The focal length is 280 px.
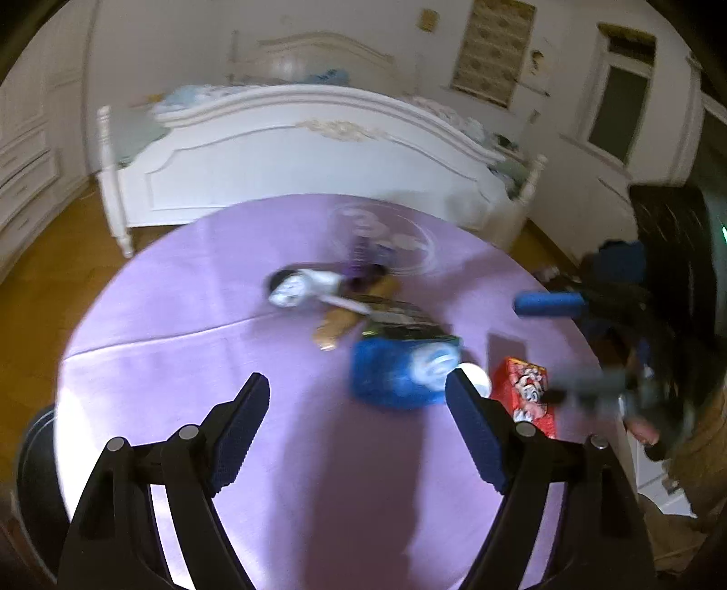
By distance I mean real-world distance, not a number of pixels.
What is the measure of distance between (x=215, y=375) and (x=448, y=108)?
159.1cm

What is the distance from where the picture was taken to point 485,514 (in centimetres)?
13.0

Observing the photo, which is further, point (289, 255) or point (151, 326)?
point (289, 255)

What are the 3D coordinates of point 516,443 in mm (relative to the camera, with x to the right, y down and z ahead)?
(47, 42, 65)

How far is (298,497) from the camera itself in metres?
0.13

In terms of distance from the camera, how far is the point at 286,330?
0.692 feet

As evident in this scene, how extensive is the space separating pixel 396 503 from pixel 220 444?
12.2 cm

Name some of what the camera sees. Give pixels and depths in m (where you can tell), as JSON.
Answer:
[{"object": "round table", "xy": [191, 326], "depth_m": 0.191}, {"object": "box", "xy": [527, 390], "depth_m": 0.165}, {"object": "bin", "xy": [32, 459]}, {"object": "bed", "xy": [291, 154], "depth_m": 0.833}, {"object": "packet", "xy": [395, 372], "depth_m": 0.179}, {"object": "small cup", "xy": [474, 379]}]

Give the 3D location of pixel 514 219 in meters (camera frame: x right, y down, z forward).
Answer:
(0.767, -0.400, 1.158)

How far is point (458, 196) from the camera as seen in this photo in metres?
1.07

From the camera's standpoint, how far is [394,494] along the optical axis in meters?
0.14

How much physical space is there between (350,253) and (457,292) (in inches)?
4.88

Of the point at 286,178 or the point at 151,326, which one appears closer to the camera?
the point at 151,326

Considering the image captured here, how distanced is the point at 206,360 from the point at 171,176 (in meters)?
0.95

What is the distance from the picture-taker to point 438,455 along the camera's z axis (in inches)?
6.30

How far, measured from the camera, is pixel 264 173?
86.4cm

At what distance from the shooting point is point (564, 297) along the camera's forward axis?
6.09 inches
